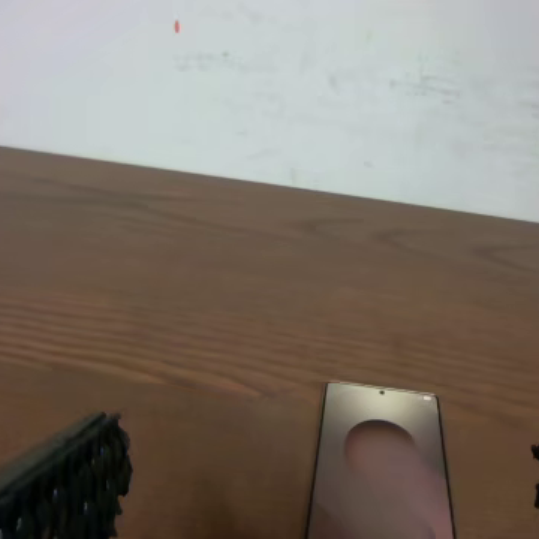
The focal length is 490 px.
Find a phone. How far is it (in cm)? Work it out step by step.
Pixel: (381, 478)
Edges: (316, 460), (445, 460)
Span in the image = 445 - 316 = 129 px
Physical span ~ 7.8 cm
Depth = focal length * physical span / span in the image = 490 * 7.8 / 129 = 29.6 cm
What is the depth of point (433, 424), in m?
0.310
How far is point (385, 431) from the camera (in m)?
0.303
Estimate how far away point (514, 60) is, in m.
0.527
